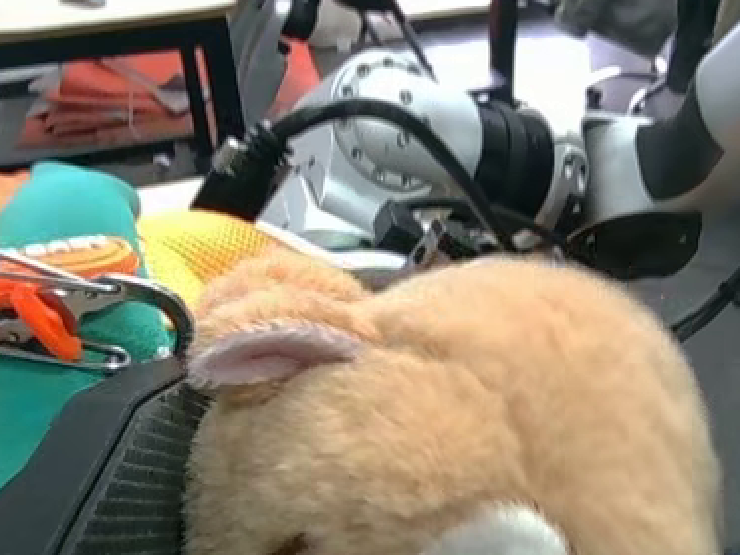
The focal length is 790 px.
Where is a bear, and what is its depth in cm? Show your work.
Location: (459, 532)
Endpoints: (187, 527), (719, 527)
Span in pixels = 719 - 187 = 532 px
Physical span: about 5.9 cm
Depth = focal length * physical span / span in pixels = 790 * 5.9 / 532 = 8.8 cm
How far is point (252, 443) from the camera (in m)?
0.09
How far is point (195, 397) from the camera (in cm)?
8.8
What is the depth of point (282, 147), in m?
0.32
